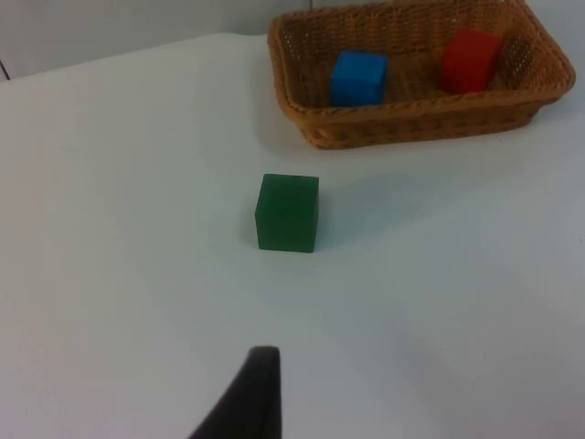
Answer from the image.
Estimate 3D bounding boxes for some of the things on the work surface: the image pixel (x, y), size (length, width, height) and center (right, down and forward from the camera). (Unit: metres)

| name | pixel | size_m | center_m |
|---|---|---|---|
| green cube | [286, 211] | [0.051, 0.048, 0.050] | [-0.002, -0.003, 0.497] |

